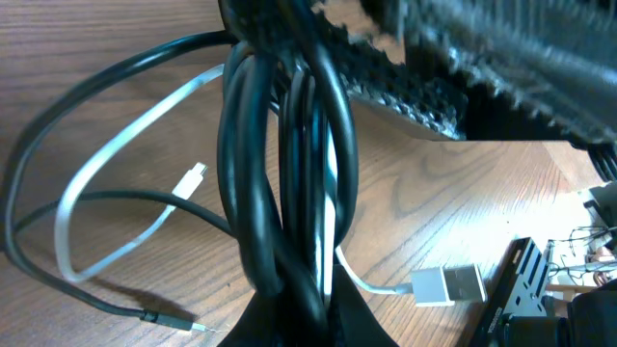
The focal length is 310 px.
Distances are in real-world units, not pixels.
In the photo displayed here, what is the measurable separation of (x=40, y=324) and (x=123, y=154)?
0.120m

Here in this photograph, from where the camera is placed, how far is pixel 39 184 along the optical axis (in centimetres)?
20.7

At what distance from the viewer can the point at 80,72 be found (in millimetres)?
247

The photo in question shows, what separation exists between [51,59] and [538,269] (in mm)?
636

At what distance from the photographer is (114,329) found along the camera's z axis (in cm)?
20.1

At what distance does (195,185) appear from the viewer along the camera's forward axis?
0.264 m

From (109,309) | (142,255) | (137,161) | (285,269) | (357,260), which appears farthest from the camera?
(357,260)

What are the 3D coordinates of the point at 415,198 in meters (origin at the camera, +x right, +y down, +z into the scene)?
(0.137, 0.033, 0.412)

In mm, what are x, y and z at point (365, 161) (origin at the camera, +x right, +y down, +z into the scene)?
(67, -15, 385)

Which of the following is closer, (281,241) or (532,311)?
(281,241)

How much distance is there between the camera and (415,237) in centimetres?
38.6

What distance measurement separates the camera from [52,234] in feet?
0.662

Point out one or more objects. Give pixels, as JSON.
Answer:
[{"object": "cables", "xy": [288, 183]}]

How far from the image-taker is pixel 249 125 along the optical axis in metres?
0.062

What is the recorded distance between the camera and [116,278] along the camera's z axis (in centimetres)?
21.1

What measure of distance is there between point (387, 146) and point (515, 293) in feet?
0.826

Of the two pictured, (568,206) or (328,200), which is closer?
(328,200)

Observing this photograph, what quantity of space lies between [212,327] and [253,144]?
0.713 ft
